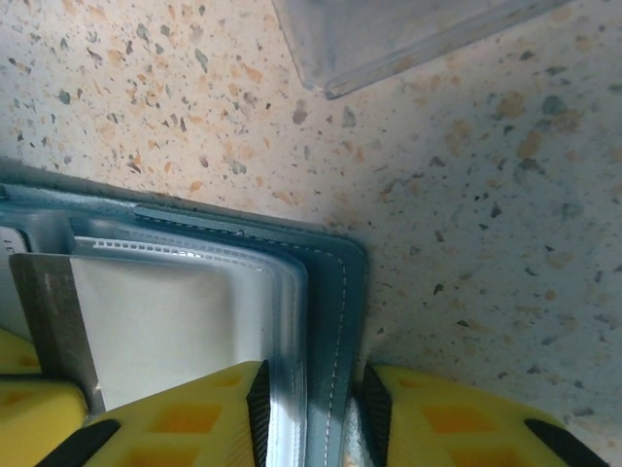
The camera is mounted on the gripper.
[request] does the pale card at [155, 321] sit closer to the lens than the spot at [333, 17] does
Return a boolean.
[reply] false
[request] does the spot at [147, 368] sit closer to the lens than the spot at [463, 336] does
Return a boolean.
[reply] false
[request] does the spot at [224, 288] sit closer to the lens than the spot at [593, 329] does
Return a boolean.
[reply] false
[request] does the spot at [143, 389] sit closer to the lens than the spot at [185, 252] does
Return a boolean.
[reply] false
